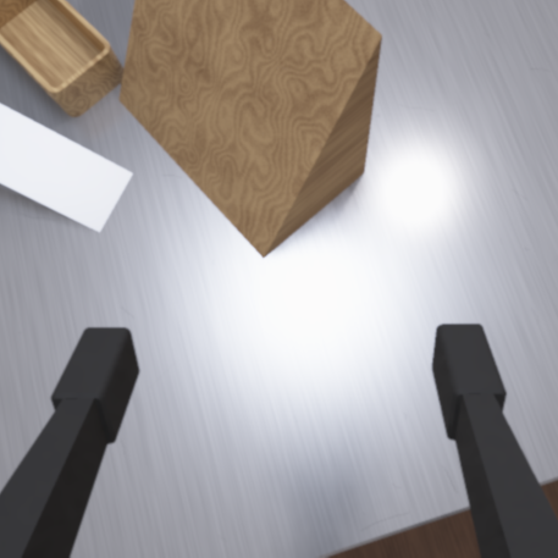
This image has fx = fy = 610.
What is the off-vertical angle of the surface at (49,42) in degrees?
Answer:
90
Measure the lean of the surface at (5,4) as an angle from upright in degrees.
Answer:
0
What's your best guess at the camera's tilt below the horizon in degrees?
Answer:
76
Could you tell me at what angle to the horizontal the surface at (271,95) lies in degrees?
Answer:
59
